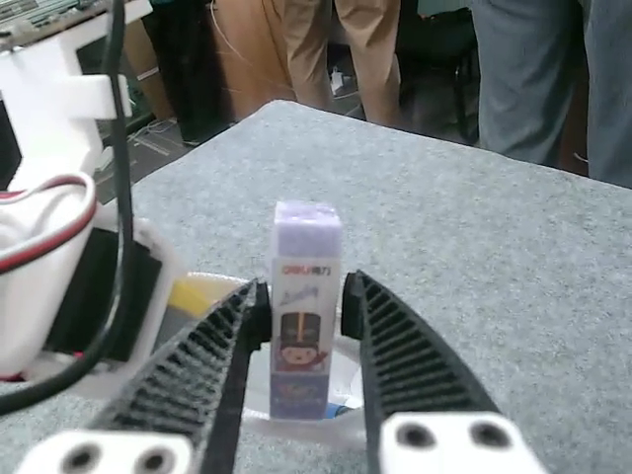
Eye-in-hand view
The z-distance from the camera to the surface at <301, 180> is 55 cm.
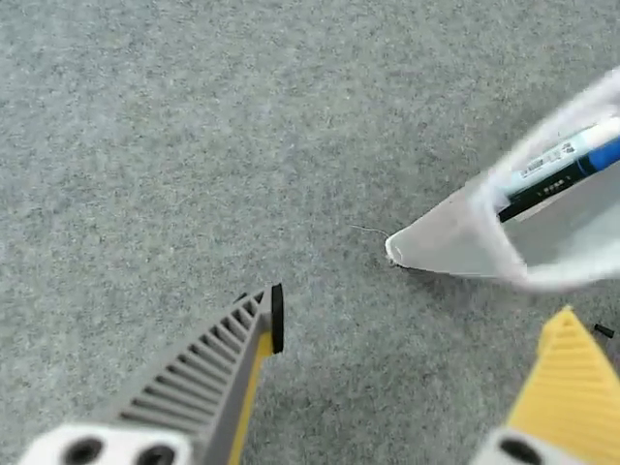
The z-distance from the camera to the surface at <275, 415> is 29 cm.
